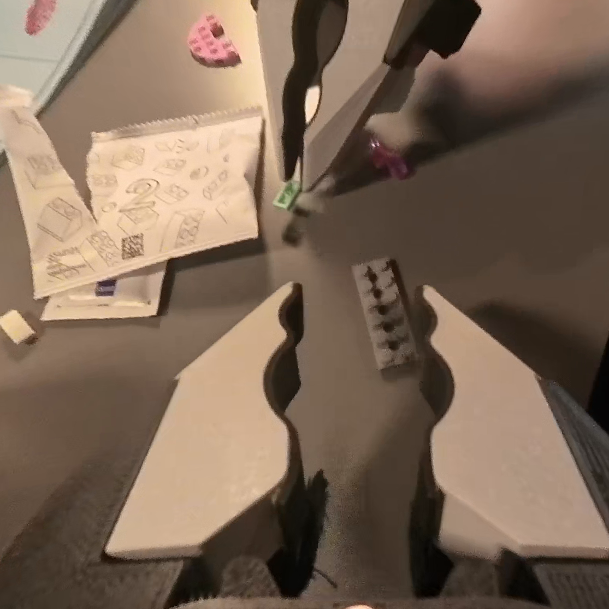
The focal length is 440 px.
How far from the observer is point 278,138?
0.20 m

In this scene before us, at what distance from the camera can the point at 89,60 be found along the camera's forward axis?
0.31 metres

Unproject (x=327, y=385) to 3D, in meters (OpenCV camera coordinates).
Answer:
(0.010, 0.032, 0.170)

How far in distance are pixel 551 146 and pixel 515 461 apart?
18.3cm

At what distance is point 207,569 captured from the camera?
2.47 inches

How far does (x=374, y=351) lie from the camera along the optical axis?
17.0 centimetres

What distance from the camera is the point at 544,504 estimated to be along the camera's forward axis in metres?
0.06

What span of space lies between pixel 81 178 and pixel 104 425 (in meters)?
0.14

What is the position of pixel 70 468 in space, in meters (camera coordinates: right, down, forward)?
(-0.087, 0.064, 0.178)

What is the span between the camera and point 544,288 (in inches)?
6.56

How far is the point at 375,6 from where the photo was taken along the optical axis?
16.2 centimetres

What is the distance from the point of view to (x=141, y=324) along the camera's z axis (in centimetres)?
20.3

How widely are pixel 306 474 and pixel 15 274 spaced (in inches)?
6.86

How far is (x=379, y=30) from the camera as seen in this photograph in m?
0.16

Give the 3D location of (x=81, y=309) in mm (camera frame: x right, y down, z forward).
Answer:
(-96, 4, 213)
